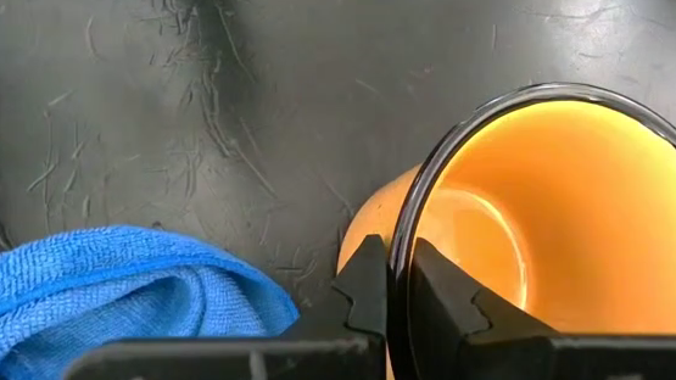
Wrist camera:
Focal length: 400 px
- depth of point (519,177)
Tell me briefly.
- Somewhere near 13.5 centimeters.
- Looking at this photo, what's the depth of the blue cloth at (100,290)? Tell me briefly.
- I'd say 13.6 centimeters.
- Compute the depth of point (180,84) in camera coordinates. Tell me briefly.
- 19.0 centimeters or so.
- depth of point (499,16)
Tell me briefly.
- Looks like 22.6 centimeters.
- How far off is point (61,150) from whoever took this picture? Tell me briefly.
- Point (61,150) sits about 17.6 centimeters away.
